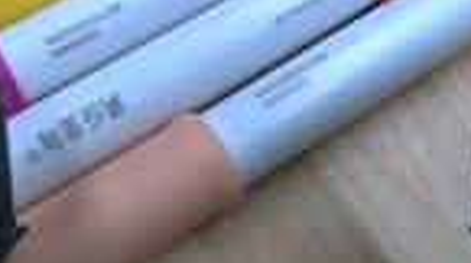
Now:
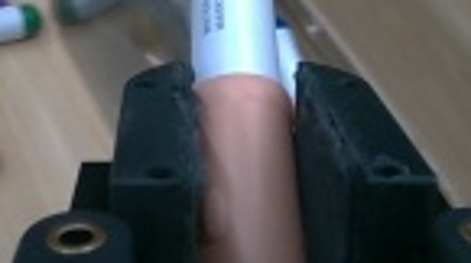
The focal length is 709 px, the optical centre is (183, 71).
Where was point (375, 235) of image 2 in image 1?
on the gripper
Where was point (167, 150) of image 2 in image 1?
on the gripper
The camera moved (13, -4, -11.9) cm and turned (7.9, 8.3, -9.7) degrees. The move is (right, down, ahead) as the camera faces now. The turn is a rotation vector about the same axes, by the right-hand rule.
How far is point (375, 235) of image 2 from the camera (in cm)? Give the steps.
Same point in image 1: it moves with the camera, so can't triangulate
Depth by eye ≈ 7.4 cm
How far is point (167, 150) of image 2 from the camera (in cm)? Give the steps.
Same point in image 1: it moves with the camera, so can't triangulate
Depth by eye ≈ 8.0 cm
